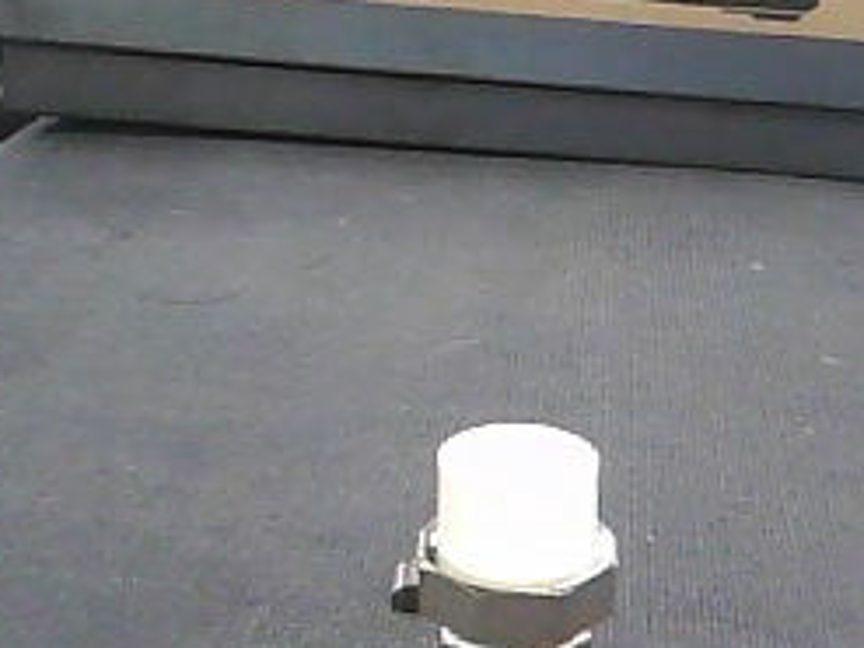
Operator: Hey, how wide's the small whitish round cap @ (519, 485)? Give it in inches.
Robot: 1.2
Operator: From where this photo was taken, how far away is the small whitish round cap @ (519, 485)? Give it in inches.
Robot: 13.2
